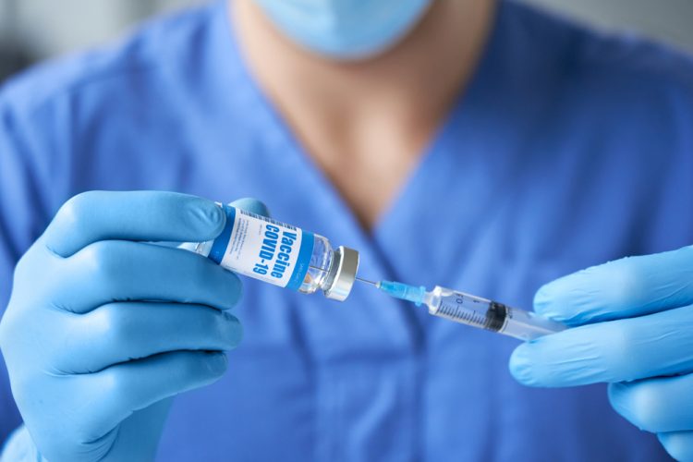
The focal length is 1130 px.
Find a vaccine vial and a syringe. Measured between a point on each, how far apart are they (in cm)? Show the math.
Vaccine vial: at (280, 254), depth ≈ 38.2 cm
Syringe: at (473, 310), depth ≈ 42.2 cm
Difference in the image plane ≈ 7.3 cm
Depth difference = 42.2 - 38.2 = 4.0 cm
Straight-line distance = √(difference in the image plane² + depth difference²) = √(7.3² + 4.0²) = 8.3 cm
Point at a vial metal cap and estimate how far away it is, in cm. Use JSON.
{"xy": [342, 273], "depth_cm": 39.2}
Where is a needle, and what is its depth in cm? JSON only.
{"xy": [357, 278], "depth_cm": 41.6}
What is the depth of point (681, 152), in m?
0.53
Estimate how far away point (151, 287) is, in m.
0.38
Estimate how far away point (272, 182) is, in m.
0.52
